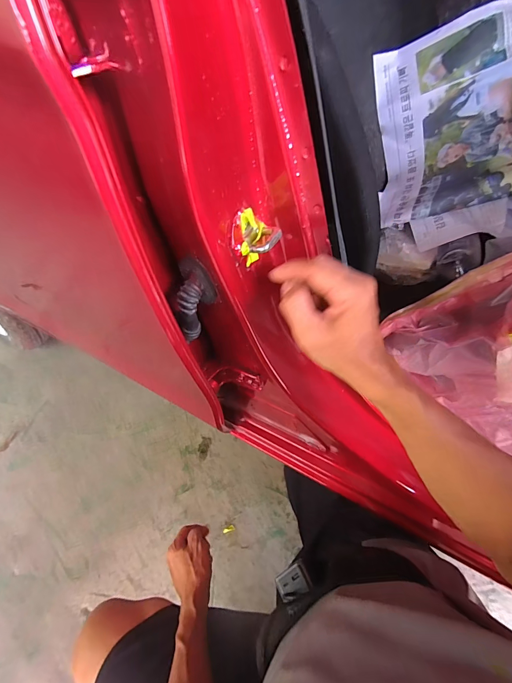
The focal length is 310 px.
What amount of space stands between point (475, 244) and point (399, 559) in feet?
1.676

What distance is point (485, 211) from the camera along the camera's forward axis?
19.94 inches

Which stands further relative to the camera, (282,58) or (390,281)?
(390,281)

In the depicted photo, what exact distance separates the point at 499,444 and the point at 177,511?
73.7 centimetres

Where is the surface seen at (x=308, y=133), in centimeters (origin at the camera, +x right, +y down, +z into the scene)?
(4.2, -16.8, 25.4)

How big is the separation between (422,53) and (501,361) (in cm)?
47.0

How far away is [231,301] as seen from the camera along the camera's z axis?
0.330m

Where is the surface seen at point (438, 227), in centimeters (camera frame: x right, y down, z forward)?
(30.1, -18.8, 51.9)

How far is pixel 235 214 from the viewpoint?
0.287 m

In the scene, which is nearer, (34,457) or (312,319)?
(312,319)

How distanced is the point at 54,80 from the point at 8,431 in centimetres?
113.9

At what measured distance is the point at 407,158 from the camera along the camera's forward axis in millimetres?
548

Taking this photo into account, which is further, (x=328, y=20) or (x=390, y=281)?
(x=390, y=281)

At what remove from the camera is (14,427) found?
39.37 inches

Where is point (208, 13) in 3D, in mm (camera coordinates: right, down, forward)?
(-30, -209, 200)

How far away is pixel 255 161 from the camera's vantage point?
0.285 m

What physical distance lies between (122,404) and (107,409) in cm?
4.8

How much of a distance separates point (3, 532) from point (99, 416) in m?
0.354

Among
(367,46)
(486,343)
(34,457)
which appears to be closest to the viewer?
(486,343)

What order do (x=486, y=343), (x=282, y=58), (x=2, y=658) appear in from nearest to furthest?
(x=282, y=58)
(x=486, y=343)
(x=2, y=658)

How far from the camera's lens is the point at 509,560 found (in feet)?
0.929

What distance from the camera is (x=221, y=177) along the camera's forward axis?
0.263 meters

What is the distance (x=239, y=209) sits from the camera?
0.290 meters
